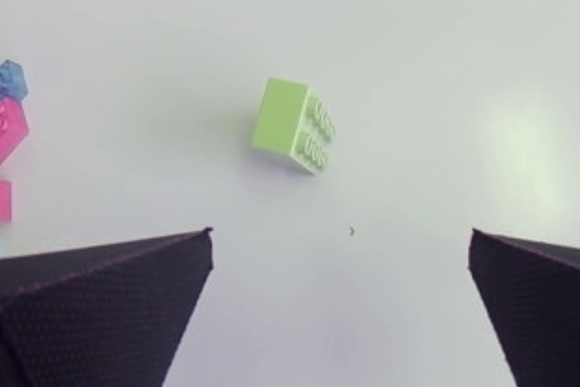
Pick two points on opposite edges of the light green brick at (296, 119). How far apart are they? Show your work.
Actual span ≈ 3.2 cm
Endpoints: (286, 160), (306, 84)
Apparent span = √((306 − 286)² + (160 − 84)²) = 79 px
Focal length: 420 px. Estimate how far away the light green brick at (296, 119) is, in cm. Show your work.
Distance from the camera = focal length × actual span ÷ apparent span = 420 × 3.2 ÷ 79 = 17.0 cm
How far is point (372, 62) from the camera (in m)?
0.24
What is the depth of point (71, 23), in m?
0.28
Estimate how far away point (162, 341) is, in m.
0.09
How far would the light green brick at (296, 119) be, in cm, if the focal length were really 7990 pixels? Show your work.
Distance from the camera = focal length × actual span ÷ apparent span = 7990 × 3.2 ÷ 79 = 323.6 cm
